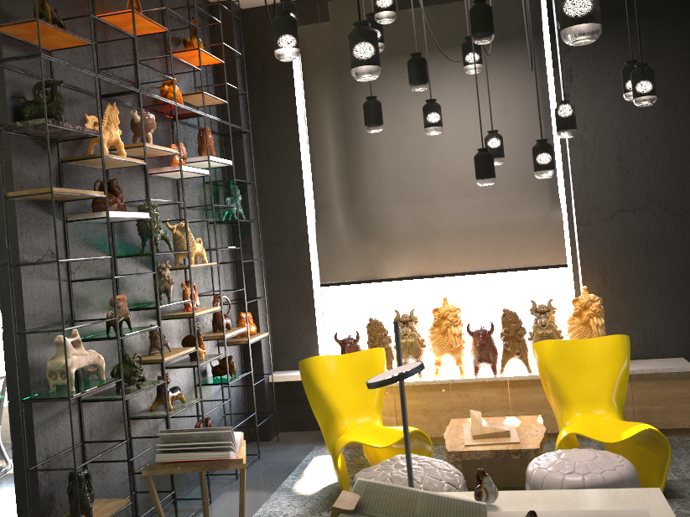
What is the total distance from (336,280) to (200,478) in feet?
8.55

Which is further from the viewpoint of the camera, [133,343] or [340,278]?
[340,278]

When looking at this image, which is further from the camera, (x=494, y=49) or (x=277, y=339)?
(x=277, y=339)

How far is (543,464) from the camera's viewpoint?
4119 millimetres

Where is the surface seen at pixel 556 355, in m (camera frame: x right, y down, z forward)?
(1.43, 0.66, 5.05)

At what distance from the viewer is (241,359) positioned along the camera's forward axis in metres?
6.61

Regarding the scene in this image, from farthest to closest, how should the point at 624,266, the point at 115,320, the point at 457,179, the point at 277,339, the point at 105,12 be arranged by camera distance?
the point at 277,339, the point at 457,179, the point at 624,266, the point at 105,12, the point at 115,320

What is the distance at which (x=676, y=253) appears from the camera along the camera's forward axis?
19.3 ft

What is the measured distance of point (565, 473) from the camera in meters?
3.94

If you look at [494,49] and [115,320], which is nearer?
[115,320]

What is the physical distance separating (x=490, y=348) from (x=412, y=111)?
2.20 m

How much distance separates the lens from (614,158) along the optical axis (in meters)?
5.96

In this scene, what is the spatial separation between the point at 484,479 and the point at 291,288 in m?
4.61

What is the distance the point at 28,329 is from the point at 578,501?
2.78 meters

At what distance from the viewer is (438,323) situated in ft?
19.3

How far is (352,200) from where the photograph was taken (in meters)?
6.66

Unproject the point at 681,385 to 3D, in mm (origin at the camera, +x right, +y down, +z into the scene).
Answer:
(2512, 950, 5553)

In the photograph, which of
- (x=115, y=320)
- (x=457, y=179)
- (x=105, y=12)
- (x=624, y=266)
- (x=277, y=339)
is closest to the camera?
(x=115, y=320)

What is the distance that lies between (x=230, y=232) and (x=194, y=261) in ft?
2.74

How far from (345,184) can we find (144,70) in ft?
7.04

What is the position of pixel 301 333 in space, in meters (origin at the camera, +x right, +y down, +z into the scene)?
(-0.40, 0.68, 6.82)

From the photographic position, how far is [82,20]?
4.49m

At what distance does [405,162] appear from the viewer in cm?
654
